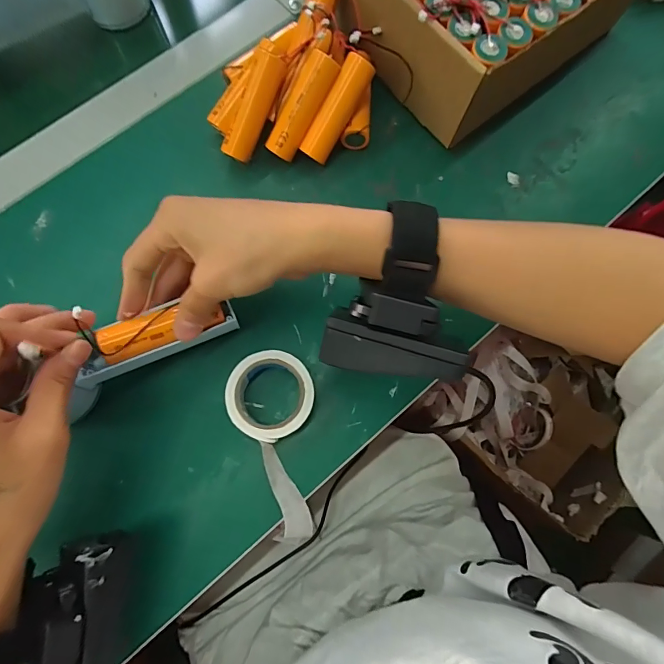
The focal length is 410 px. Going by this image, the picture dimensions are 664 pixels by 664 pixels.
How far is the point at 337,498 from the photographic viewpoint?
1.417 feet

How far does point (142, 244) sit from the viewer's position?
0.224 m

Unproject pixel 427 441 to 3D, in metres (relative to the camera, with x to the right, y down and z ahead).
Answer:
(0.117, 0.135, 0.503)

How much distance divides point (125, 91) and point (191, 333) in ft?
0.729

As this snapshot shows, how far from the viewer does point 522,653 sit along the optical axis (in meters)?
0.165

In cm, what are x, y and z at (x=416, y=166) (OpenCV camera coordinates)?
(6.5, -12.8, 31.4)

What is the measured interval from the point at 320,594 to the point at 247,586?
88mm

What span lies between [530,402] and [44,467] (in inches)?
29.53

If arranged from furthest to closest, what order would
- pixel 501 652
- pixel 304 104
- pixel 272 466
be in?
pixel 304 104 → pixel 272 466 → pixel 501 652

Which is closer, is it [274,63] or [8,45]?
[274,63]

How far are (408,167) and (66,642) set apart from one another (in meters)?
0.349

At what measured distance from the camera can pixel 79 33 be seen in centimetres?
34.2

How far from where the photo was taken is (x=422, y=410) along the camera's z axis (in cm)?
65.9

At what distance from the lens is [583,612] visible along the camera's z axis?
0.171 meters

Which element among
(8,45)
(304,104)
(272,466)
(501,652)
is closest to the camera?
(501,652)

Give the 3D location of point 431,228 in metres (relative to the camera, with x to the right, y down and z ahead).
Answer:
(0.046, -0.048, 0.189)

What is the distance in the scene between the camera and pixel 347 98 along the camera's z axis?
0.287 m

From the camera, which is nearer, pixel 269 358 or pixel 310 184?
pixel 269 358

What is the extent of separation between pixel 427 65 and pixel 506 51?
54 mm

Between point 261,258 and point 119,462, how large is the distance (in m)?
0.174

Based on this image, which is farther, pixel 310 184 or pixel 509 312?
pixel 310 184

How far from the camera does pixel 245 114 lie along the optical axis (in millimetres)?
289

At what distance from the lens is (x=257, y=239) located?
0.633 ft
